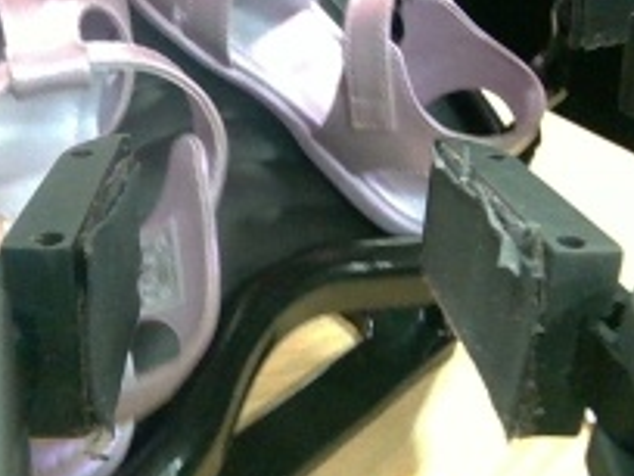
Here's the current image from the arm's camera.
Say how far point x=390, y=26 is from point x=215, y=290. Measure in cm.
Roughly 11.2 cm in a straight line.
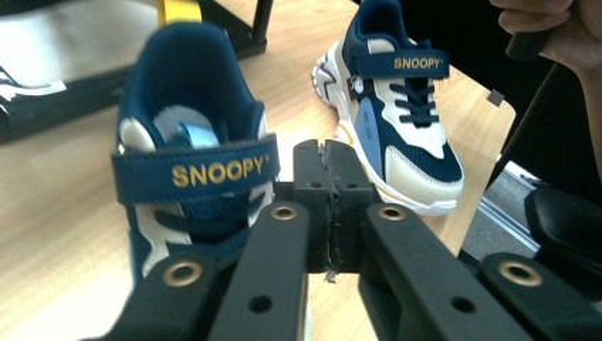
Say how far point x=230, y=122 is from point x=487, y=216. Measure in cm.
Roughly 141.5 cm in a straight line.
